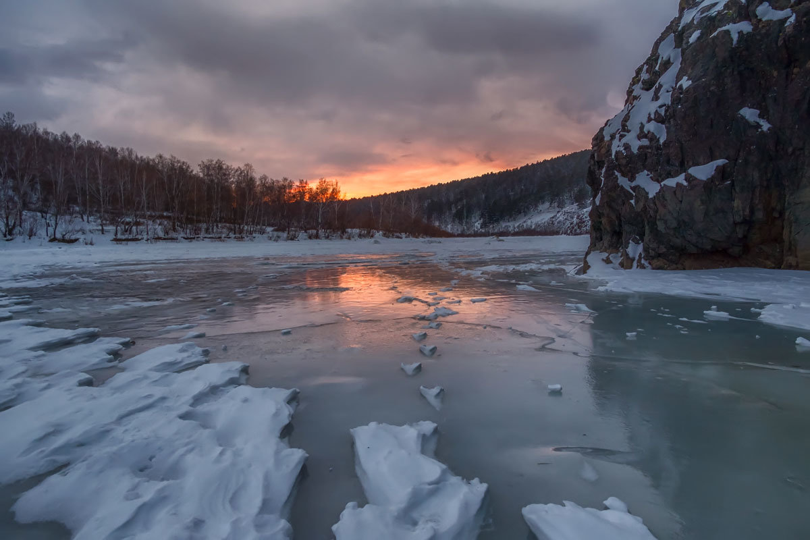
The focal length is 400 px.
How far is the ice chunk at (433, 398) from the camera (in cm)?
300.8
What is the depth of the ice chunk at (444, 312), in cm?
600.0
